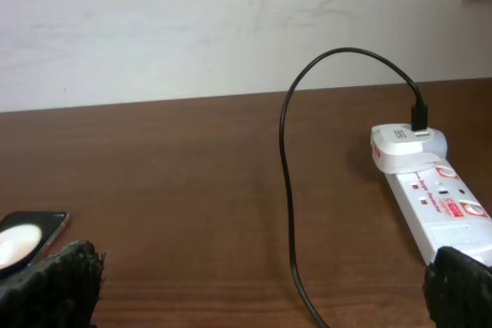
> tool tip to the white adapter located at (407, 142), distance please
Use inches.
11.5 in
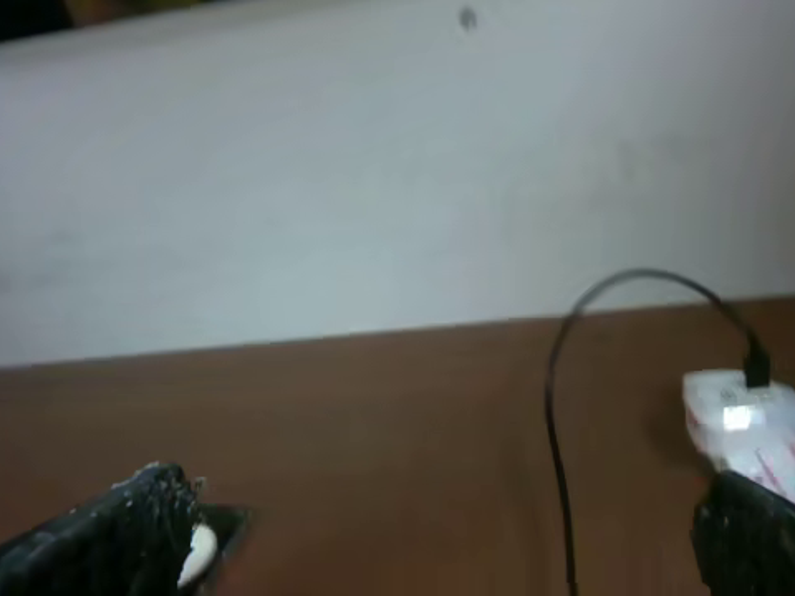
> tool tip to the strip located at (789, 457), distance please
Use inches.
13.5 in
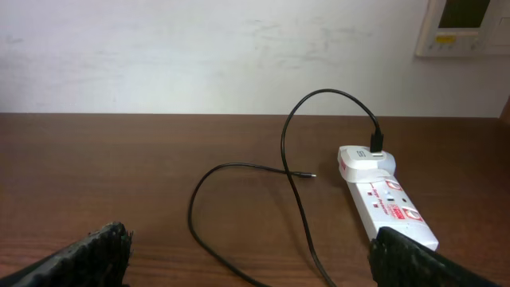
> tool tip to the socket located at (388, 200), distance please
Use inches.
11.3 in
